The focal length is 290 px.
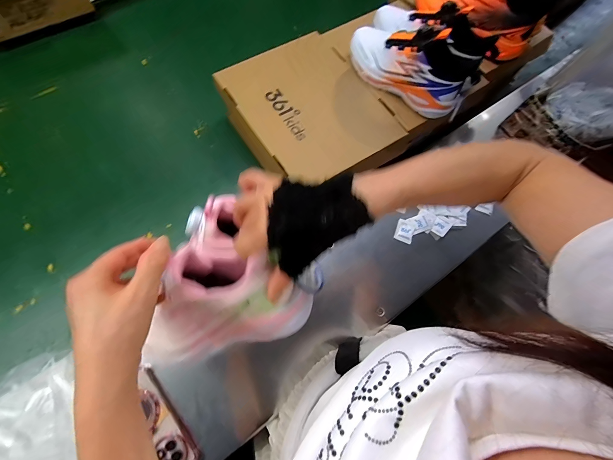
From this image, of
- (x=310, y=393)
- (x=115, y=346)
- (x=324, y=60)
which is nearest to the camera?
(x=115, y=346)

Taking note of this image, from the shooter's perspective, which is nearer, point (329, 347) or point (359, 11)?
point (329, 347)

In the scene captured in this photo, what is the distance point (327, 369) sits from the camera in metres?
0.377

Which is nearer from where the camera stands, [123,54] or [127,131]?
[127,131]

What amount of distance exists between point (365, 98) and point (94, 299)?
1.881 feet

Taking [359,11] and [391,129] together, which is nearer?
[391,129]

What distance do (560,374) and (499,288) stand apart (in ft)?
2.507

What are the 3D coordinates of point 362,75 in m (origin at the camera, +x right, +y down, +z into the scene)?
(0.116, -0.319, 0.594)

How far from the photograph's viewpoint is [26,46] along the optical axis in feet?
2.272

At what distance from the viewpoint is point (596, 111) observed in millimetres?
561

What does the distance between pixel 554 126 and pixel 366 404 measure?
672mm

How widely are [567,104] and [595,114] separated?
0.056m

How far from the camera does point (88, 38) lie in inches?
28.46

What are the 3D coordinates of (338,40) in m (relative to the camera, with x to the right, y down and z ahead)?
(0.070, -0.413, 0.626)

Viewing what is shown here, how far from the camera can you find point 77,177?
0.583m

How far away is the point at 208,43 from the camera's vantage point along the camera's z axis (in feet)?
2.496

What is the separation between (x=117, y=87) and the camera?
0.684 meters

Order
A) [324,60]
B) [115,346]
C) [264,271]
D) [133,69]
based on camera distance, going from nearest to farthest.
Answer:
1. [115,346]
2. [264,271]
3. [324,60]
4. [133,69]

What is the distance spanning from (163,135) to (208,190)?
194 mm

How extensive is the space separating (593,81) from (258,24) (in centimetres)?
80.7

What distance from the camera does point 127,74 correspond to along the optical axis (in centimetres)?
70.0

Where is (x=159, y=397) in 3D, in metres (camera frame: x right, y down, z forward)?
(-0.228, 0.259, 0.445)

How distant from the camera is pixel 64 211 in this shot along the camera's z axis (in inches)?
22.30
